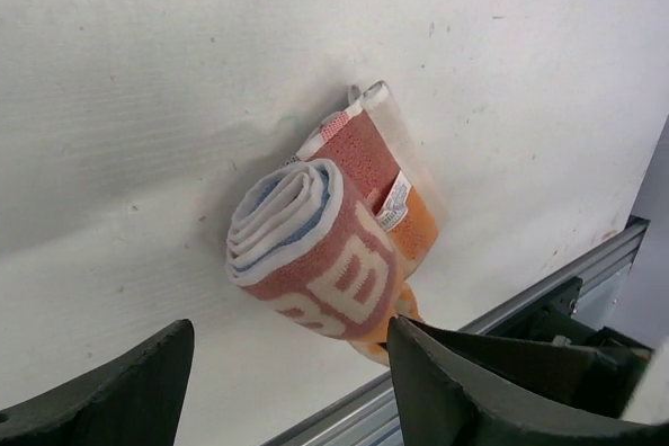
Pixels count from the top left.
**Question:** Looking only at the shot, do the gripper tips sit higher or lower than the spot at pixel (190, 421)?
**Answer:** higher

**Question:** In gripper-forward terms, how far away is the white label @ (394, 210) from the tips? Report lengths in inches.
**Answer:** about 4.1 inches

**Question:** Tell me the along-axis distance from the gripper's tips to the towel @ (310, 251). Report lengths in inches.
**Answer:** about 1.5 inches

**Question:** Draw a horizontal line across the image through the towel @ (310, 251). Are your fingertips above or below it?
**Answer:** below

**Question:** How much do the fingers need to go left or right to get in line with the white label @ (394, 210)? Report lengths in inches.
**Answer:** 2.1 inches to the right

